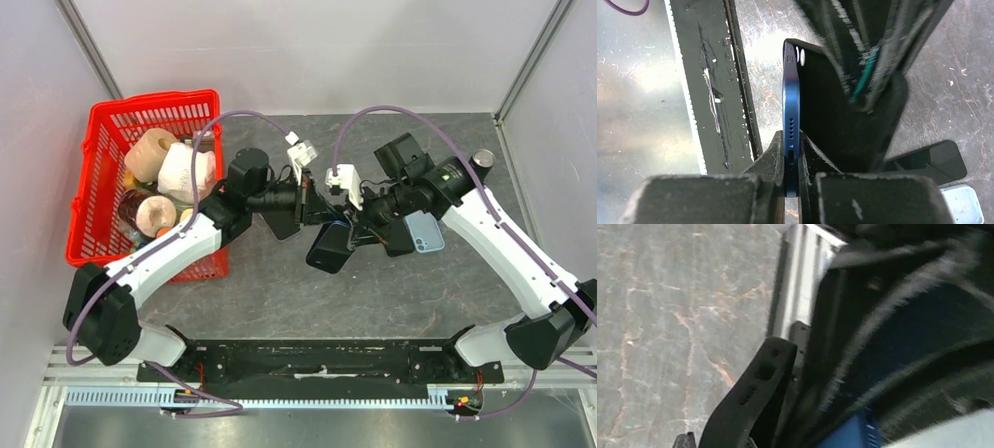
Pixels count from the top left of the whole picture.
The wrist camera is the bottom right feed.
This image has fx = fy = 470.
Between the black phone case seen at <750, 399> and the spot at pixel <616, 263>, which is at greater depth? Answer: Looks like the spot at pixel <616, 263>.
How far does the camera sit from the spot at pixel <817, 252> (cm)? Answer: Looks like 75.3 centimeters.
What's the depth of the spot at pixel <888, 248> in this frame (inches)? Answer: The spot at pixel <888, 248> sits about 5.2 inches away.
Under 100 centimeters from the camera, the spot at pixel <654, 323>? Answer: Yes
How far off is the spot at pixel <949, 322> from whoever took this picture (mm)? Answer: I'd say 109 millimeters.
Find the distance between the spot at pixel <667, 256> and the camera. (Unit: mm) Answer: The camera is 534 millimeters from the spot at pixel <667, 256>.
